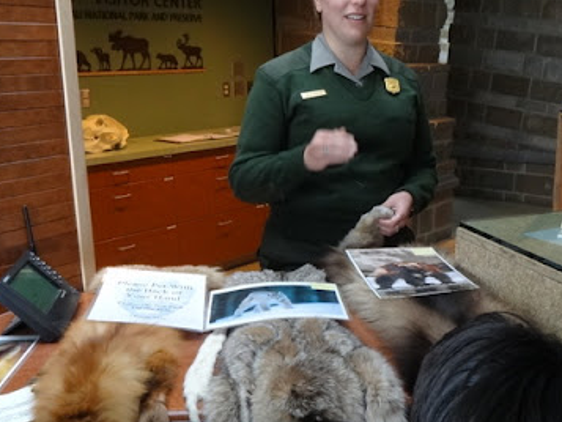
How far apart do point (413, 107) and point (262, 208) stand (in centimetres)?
304

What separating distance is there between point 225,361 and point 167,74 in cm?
408

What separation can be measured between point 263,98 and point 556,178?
332 centimetres

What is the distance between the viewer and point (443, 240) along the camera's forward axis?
213 inches

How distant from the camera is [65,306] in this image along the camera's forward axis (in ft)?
4.86

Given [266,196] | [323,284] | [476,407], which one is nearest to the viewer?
[476,407]

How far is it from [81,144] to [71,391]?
78cm

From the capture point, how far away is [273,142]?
77.4 inches

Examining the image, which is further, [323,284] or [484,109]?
[484,109]

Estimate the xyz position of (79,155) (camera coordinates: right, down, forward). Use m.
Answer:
(-0.50, -0.14, 1.73)

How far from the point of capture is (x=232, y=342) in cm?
125

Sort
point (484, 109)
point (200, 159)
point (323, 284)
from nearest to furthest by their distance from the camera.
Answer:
point (323, 284), point (200, 159), point (484, 109)

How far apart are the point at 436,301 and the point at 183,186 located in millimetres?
3369

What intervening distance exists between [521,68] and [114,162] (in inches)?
170

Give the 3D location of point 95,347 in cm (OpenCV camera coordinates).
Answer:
(-34, 25, 125)

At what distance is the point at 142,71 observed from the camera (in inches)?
192

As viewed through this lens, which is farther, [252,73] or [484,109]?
[484,109]

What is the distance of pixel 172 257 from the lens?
15.0ft

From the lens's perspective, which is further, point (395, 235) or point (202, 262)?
point (202, 262)

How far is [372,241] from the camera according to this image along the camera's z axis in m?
1.85

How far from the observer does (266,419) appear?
3.54 ft

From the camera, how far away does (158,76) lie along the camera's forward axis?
4.97 meters

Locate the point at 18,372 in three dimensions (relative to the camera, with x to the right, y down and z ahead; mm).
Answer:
(-490, 303, 1289)
